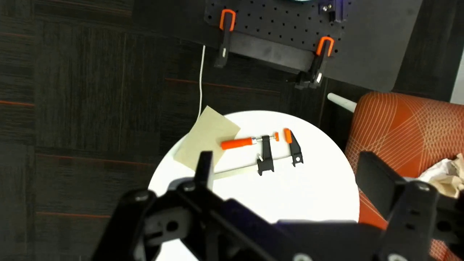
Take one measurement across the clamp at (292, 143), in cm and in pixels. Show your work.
Physical size ≈ 9.6 cm
Endpoints: (288, 128), (298, 163)
Size in the image = √((298 − 288)² + (163 − 128)²) = 36 px
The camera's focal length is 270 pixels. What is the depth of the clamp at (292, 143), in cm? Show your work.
Distance = focal length × physical size ÷ size in the image = 270 × 9.6 ÷ 36 = 72.0 cm
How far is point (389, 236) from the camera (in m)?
0.078
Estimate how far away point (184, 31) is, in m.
0.567
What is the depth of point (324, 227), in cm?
9.4
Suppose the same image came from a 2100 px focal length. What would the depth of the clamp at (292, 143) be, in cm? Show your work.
Distance = focal length × physical size ÷ size in the image = 2100 × 9.6 ÷ 36 = 560.0 cm
